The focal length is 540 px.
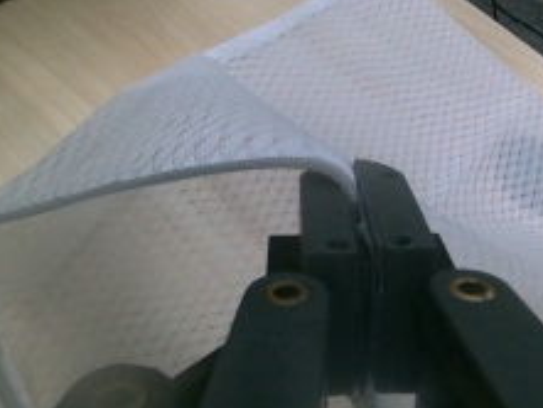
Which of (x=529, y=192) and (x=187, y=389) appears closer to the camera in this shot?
(x=187, y=389)

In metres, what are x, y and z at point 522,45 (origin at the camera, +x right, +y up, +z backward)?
(0.163, 0.103, -0.333)

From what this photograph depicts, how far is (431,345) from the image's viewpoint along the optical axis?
0.073 m

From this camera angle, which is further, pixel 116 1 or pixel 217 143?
pixel 116 1

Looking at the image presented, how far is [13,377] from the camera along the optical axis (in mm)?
212

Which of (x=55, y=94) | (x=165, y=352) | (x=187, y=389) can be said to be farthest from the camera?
(x=55, y=94)

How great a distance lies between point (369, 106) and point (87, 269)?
0.534ft

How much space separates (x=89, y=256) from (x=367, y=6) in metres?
0.215

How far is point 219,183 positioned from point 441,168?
115 mm

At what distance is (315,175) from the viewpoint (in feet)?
0.376

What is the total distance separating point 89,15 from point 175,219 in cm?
13.6

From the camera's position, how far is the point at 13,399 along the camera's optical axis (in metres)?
0.210

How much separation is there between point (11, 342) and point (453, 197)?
0.684 feet

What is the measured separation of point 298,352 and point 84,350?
7.05 inches

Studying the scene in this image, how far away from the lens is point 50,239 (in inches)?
8.95

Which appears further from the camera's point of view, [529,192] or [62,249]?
[529,192]

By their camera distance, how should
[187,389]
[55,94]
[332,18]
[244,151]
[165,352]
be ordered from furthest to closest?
[332,18] > [55,94] > [165,352] > [244,151] > [187,389]

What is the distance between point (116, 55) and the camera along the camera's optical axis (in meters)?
0.285

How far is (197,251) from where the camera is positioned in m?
0.237

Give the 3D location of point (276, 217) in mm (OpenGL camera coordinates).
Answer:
(3, -6, -245)

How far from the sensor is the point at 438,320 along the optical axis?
2.68 inches

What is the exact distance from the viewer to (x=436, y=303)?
0.069 m

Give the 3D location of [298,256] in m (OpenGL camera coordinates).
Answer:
(0.005, -0.009, -0.089)
